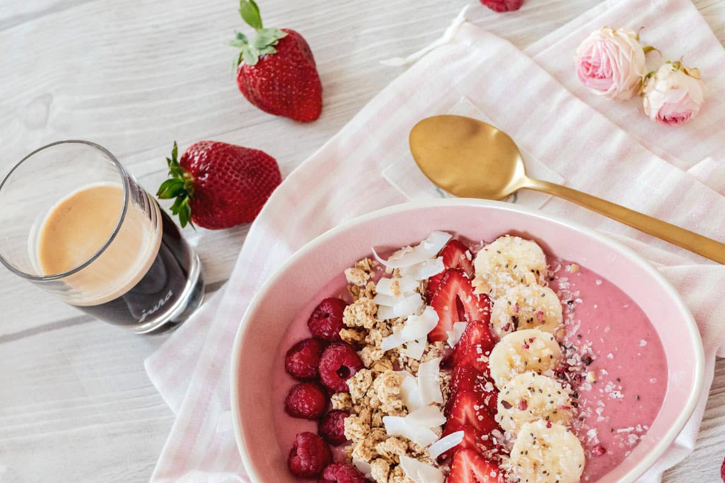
The width of the drinking glass is 0.058 metres.
Measured across, the whole strawberry seen at (x=276, y=68) comes to 0.036 metres.
From where the picture was taken, the gold spoon is about 0.458 metres away.
Out of the whole strawberry seen at (x=276, y=68) and the drinking glass, the one that is bigger in person is the drinking glass.
The whole strawberry seen at (x=276, y=68) lies at roughly 0.467 metres from the camera.
